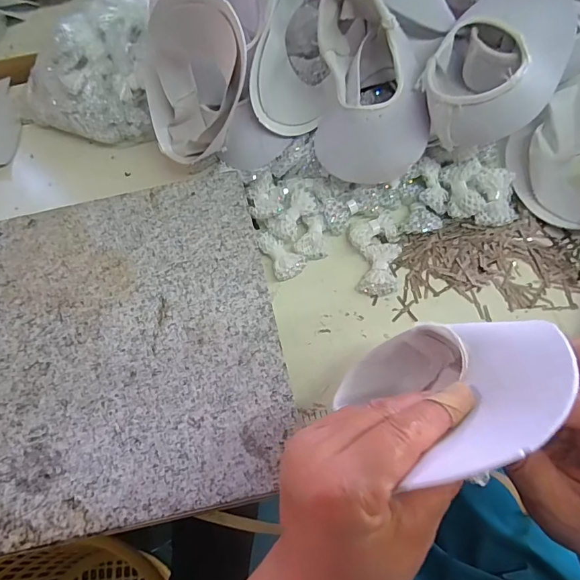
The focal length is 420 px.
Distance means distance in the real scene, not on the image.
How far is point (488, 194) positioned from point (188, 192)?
0.934 ft

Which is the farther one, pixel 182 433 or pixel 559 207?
pixel 559 207

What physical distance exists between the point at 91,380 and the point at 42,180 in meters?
0.259

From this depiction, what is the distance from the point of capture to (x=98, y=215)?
1.344ft

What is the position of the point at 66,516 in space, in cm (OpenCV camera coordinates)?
(-16.4, 16.6, 29.0)

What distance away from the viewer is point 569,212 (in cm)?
41.7

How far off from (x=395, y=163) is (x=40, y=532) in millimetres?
408

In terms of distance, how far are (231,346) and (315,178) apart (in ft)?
0.619

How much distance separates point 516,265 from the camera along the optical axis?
0.403 meters

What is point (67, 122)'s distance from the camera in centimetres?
46.3

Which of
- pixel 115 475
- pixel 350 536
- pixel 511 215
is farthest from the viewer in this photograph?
pixel 511 215

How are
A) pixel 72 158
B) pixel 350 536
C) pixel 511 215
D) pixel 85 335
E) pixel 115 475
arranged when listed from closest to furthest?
pixel 350 536
pixel 115 475
pixel 85 335
pixel 511 215
pixel 72 158

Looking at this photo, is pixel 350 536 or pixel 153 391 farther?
pixel 153 391

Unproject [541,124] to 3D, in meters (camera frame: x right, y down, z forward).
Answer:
(0.230, -0.151, 0.417)

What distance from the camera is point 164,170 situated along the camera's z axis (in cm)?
46.7

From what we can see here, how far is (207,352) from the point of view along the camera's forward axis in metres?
0.346

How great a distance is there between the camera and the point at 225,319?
1.177 ft

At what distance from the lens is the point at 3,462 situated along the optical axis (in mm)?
307

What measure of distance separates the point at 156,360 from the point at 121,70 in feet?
1.040

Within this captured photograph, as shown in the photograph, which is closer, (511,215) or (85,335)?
(85,335)

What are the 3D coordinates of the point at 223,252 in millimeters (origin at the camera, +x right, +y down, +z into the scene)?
(-62, -34, 388)

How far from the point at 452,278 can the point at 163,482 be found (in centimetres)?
30.1

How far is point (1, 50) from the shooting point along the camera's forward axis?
530mm
